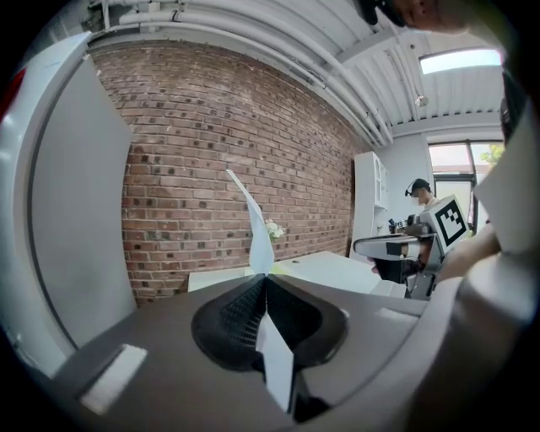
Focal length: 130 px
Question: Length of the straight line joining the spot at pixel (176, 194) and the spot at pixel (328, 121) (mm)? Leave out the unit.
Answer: 1680

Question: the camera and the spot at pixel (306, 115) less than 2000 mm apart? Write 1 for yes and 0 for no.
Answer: 1

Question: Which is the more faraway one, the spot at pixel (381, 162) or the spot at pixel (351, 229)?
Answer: spot at pixel (381, 162)

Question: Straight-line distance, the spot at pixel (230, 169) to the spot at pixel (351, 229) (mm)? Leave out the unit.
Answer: 1667

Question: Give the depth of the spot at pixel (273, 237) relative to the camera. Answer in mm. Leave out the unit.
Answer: 743

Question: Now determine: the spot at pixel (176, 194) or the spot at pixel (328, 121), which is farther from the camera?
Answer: spot at pixel (328, 121)

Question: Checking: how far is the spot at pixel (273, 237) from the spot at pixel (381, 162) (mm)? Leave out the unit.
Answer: 2869

